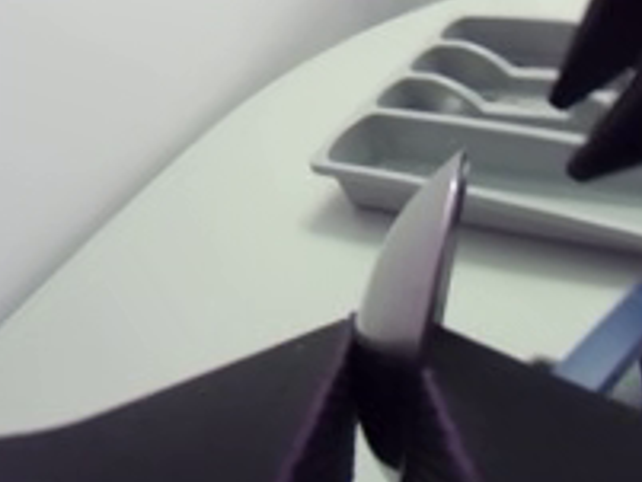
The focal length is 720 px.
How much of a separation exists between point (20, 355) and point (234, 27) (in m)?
0.502

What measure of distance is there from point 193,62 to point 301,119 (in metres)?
0.168

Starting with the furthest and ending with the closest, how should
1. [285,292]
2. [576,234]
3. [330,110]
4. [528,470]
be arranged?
1. [330,110]
2. [285,292]
3. [576,234]
4. [528,470]

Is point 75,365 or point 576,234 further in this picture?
point 75,365

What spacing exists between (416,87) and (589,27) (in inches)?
16.45

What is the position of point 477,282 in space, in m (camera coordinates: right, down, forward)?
(0.118, 0.033, 0.542)

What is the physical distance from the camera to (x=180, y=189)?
80.1 centimetres

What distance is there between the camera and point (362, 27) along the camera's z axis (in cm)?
110.2

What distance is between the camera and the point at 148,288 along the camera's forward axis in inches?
27.02

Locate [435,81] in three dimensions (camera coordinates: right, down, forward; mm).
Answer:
(111, -155, 686)

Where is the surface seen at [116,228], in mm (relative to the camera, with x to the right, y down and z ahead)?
(-229, -11, 790)

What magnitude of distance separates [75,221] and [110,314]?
0.169 m

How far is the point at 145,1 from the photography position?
807mm

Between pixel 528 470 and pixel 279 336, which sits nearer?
pixel 528 470

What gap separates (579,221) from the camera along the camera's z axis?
0.491m

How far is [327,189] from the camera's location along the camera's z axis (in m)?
0.706

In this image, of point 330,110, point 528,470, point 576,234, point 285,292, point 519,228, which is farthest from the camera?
point 330,110

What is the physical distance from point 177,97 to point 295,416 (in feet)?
2.779

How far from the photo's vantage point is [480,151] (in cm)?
61.8

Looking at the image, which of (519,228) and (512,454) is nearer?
(512,454)

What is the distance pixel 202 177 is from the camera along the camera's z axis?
81.0cm

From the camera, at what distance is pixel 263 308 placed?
60.8cm

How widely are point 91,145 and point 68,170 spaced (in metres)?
0.041
